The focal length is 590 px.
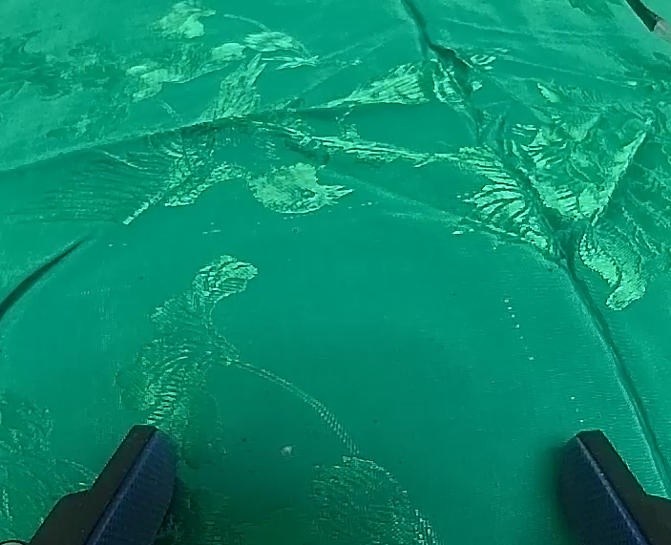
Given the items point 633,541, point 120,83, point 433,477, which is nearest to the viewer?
point 633,541

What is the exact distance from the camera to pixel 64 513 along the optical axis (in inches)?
3.22

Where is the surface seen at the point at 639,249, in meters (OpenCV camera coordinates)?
(0.084, -0.007, 0.149)

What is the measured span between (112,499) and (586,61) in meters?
0.222

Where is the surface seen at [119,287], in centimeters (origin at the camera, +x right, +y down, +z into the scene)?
(-5.7, 0.4, 14.8)

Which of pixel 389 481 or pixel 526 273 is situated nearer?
pixel 389 481

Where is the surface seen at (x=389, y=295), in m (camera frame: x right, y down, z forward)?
(0.013, 0.006, 0.143)

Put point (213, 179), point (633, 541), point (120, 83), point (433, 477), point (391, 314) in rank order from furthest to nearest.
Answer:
point (120, 83)
point (213, 179)
point (391, 314)
point (433, 477)
point (633, 541)

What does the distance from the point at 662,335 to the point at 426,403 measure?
0.064m

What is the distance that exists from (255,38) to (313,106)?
5.8cm

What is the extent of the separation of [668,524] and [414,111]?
149 millimetres

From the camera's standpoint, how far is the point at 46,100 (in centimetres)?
21.0

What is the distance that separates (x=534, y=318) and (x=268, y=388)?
65 millimetres

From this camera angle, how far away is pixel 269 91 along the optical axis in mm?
201

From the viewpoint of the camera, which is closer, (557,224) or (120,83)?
(557,224)

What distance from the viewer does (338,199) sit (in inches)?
6.47

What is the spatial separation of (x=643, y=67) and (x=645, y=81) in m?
0.012

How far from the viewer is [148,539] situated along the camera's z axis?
0.096 meters

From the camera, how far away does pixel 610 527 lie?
0.085 m

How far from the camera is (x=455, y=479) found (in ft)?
0.373

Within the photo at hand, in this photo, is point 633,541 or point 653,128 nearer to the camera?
point 633,541

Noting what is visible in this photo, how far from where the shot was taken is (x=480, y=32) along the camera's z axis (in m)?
0.225

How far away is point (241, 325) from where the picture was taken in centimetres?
14.0
